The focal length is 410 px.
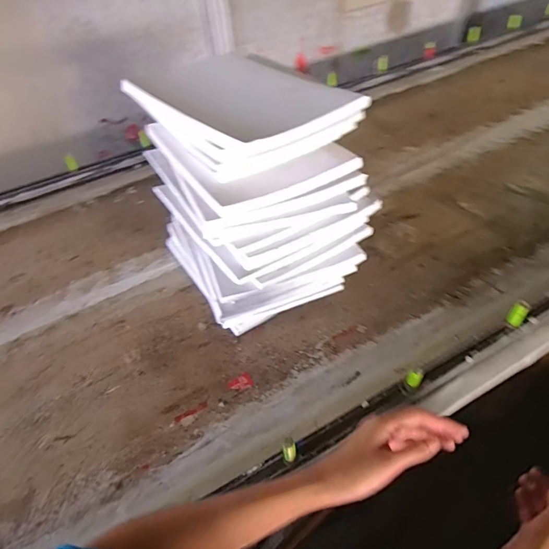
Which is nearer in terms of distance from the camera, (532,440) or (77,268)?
(77,268)

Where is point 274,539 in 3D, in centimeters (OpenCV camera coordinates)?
(0.1, 63.6, 97.8)

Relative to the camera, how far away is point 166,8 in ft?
3.842

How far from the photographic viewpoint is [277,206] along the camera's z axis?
0.525 m

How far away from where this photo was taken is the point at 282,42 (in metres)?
1.386

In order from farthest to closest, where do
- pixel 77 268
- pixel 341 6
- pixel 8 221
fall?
pixel 341 6, pixel 8 221, pixel 77 268

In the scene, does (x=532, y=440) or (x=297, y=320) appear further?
(x=532, y=440)

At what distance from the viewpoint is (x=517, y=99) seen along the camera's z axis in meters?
1.117

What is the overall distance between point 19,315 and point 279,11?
3.953 ft

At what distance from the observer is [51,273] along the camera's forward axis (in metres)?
0.798

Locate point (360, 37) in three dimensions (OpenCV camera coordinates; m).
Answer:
(0.313, -0.864, 1.484)

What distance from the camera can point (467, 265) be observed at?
28.63 inches

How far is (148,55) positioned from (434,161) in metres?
0.892

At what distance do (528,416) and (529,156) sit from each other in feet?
2.368

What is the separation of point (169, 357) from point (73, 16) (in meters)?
0.989

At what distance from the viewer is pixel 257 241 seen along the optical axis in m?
0.531

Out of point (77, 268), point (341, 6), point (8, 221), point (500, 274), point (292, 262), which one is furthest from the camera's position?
point (341, 6)

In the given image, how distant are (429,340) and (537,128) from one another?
28.68 inches

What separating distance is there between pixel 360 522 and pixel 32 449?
992mm

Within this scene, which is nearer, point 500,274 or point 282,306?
point 282,306

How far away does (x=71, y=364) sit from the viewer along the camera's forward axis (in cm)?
64.7

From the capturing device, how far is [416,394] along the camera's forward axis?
0.542 metres

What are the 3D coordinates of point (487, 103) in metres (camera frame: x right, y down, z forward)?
(0.582, -0.467, 1.113)
